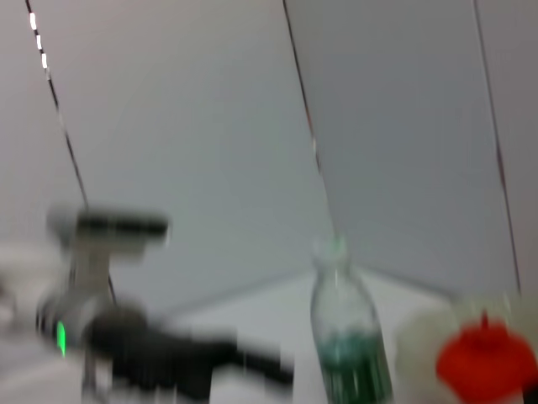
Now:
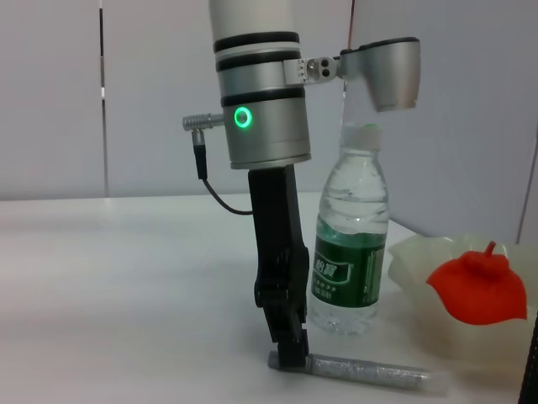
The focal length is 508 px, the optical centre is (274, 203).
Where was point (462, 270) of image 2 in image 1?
[464, 347]
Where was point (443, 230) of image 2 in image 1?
[449, 283]
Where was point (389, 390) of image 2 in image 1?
out of view
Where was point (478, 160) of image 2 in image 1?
[459, 213]
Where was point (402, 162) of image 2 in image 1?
[392, 223]
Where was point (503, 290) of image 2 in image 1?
[506, 360]
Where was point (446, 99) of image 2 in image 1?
[414, 161]
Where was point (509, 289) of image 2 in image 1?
[513, 357]
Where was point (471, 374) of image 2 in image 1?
out of view
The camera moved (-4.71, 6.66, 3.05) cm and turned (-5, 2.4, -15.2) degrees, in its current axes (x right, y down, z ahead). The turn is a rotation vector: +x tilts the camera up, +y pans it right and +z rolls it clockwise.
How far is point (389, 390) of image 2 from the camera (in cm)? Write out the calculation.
Same point in image 1: out of view, so can't triangulate
Depth ≈ 36.4 cm
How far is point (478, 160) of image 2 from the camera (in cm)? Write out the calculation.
Same point in image 1: (459, 213)
Lens distortion: small
Corrected for the turn = (459, 213) rotated by (5, -2.4, 15.2) degrees = (432, 214)
Parallax in y = 214 − 160 = 54 px
Pixels from centre = 214 − 203 = 11 px
Depth = (focal length × move down − pixels from centre × move ahead) ÷ parallax = (508 × 6.66 − 11 × 3.05) ÷ 54 = (3383.28 − 33.55) ÷ 54 = 3349.73 ÷ 54 = 62.0 cm
